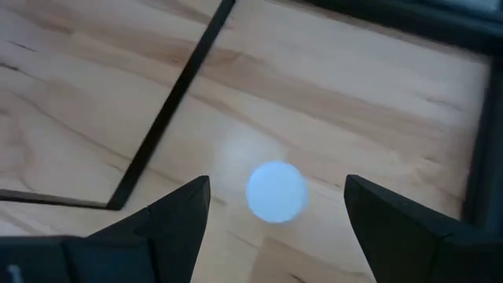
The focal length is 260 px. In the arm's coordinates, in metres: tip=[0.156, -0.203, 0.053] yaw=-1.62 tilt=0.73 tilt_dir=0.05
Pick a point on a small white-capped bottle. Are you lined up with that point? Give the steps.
Small white-capped bottle: at (276, 191)
Spot straight below the gripper: (277, 186)
Gap right in the picture ≈ -0.001 m
Gap up in the picture ≈ -0.003 m
Picture right, in the arm's axes = (cos(yaw), sin(yaw)) = (cos(-1.62), sin(-1.62)) = (-0.049, -0.999)
Picture up, in the arm's axes = (-sin(yaw), cos(yaw)) = (0.999, -0.049)
Move = gap right × picture right + gap up × picture up = -0.001 × (-0.049, -0.999) + (-0.003) × (0.999, -0.049) = (-0.003, 0.001) m
Goal = tip + move = (0.156, -0.203) + (-0.003, 0.001) = (0.153, -0.202) m
Distance to move = √((-0.003)² + 0.001²) = 0.003 m
Lined up (within 0.02 m)? 0.003 < 0.02, so yes
